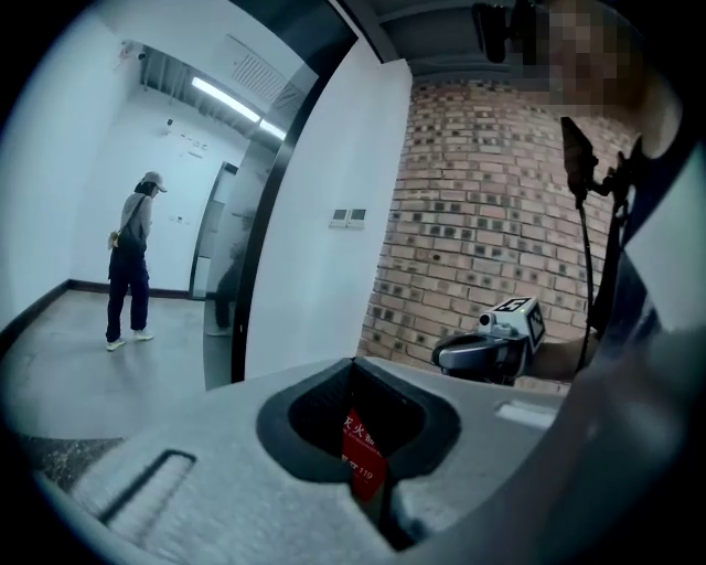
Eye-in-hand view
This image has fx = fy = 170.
Compare the point at x=509, y=246 with the point at x=261, y=187: which one is closer to the camera?
A) the point at x=261, y=187
B) the point at x=509, y=246
=> A
Of the point at x=392, y=156 and the point at x=246, y=202, which lies nearer to the camera?
A) the point at x=246, y=202
B) the point at x=392, y=156
=> A
Is the point at x=458, y=238 more in the foreground than the point at x=265, y=311?
A) No
B) Yes
=> A
Depth of the point at x=408, y=316 from the viewer?
A) 41.0 in
B) 28.0 in
=> B
Can you estimate how far the point at x=265, y=311 is from the point at x=261, y=187?
A) 4.5 in
B) 8.6 in
C) 2.3 in
D) 16.7 in
=> D
